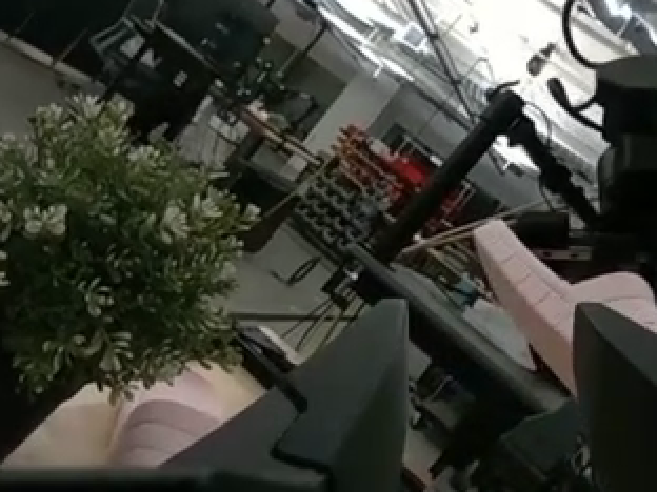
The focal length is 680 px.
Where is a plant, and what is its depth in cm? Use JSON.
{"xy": [68, 228], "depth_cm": 34.7}
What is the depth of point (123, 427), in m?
0.47
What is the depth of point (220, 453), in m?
0.06
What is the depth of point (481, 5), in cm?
453.5
